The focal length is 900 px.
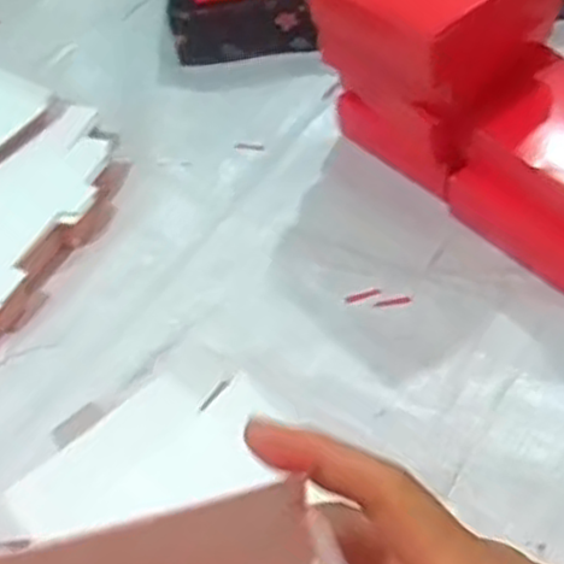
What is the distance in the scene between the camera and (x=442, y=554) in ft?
0.903

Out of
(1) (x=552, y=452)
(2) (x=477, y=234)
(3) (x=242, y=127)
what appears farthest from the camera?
(3) (x=242, y=127)

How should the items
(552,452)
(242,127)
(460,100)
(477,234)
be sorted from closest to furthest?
(552,452) < (460,100) < (477,234) < (242,127)

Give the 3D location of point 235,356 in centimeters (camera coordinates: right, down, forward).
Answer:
(-3.2, 5.2, 63.1)

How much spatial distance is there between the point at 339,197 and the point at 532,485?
0.288m

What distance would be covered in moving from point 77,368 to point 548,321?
1.097ft

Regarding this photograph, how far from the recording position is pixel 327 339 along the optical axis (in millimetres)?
634

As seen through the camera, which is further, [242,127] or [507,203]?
[242,127]

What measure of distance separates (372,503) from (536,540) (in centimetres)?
28.5

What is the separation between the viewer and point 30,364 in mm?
657

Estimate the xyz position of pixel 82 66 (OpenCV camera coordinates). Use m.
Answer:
(-0.187, -0.201, 0.861)

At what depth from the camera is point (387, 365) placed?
2.011ft

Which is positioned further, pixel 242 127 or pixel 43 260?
pixel 242 127

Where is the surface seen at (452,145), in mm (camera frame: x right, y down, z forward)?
(125, -100, 658)

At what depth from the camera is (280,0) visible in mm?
844

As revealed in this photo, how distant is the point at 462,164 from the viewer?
26.20 inches

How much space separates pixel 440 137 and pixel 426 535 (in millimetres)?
429

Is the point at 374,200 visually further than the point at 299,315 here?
Yes

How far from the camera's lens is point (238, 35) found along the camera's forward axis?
33.79 inches

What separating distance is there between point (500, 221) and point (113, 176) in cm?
31.5

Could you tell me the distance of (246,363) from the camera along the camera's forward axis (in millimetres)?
624

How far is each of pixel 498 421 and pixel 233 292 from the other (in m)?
0.217

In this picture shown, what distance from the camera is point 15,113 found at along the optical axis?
78.8 centimetres
